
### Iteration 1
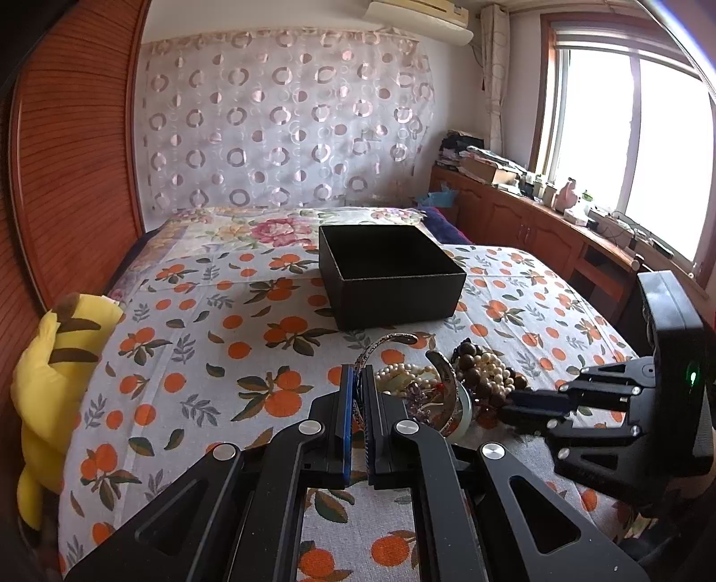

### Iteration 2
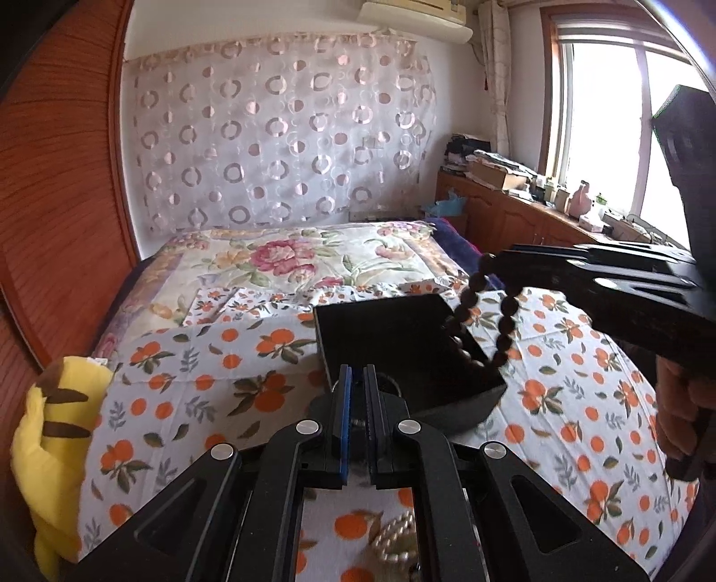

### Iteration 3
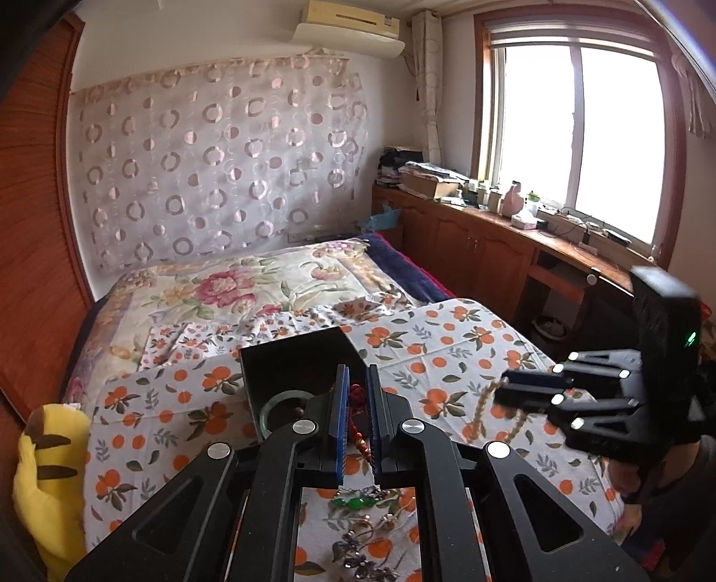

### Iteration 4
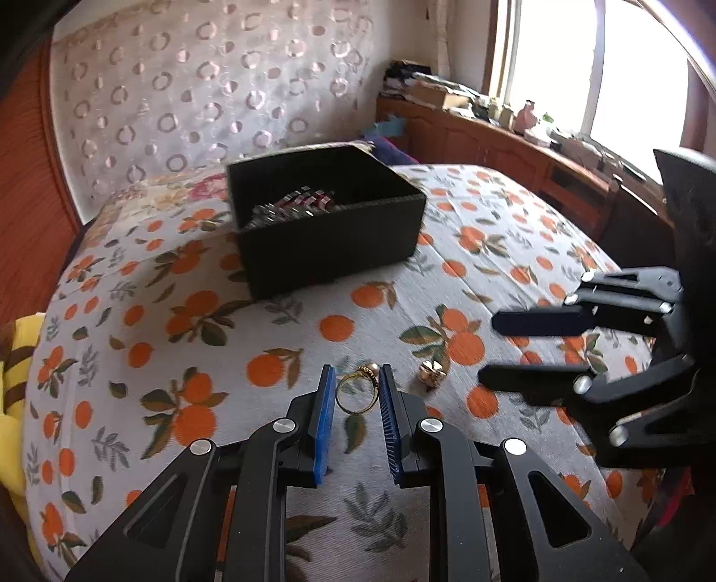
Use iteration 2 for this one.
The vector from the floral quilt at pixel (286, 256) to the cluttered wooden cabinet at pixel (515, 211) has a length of 131.7 centimeters.
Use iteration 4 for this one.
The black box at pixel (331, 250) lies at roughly 17.1 centimeters from the camera.
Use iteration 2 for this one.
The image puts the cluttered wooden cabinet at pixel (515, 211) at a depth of 138.4 centimeters.
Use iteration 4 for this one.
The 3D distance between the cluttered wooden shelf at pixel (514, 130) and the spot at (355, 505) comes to 180.5 centimeters.
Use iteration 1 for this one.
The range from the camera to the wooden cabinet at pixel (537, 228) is 126.4 centimeters.
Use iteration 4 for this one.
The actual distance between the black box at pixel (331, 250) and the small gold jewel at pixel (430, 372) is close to 9.5 centimeters.
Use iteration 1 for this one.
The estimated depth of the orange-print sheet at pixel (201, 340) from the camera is 22.9 centimeters.
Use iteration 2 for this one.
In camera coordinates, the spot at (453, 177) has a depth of 188.4 centimeters.
